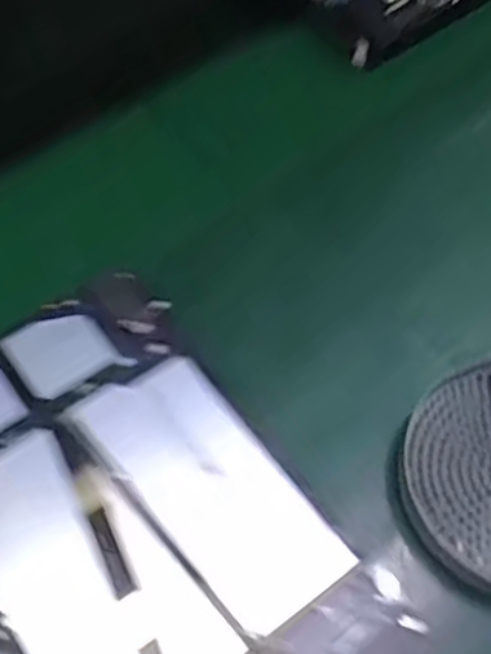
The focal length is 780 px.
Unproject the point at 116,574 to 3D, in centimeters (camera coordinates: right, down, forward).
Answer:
(-5.6, 10.7, 33.6)

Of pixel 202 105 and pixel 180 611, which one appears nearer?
pixel 180 611

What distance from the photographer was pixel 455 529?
36.1cm

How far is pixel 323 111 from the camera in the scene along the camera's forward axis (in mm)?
536

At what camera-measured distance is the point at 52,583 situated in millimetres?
333

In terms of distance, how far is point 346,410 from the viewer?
0.541 m

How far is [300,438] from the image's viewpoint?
547mm

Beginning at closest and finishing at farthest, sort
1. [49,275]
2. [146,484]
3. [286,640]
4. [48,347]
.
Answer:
[286,640]
[146,484]
[48,347]
[49,275]

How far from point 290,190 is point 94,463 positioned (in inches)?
10.21

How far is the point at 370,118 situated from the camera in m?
0.537

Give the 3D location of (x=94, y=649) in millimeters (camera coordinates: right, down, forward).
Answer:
(-62, 134, 320)

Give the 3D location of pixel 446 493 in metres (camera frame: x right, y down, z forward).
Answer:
(0.095, 0.079, 0.370)

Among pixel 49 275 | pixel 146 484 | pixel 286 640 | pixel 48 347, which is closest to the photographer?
pixel 286 640

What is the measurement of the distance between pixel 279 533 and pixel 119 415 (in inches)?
3.73

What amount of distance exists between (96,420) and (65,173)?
209 mm

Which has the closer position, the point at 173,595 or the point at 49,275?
the point at 173,595

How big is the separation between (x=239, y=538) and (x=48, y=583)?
85 millimetres

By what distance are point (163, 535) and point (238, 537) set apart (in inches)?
1.32

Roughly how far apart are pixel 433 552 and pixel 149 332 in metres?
0.173

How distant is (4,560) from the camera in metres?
0.336

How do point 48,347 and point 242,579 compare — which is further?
point 48,347

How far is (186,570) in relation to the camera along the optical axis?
1.110 ft

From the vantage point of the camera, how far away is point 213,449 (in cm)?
36.8
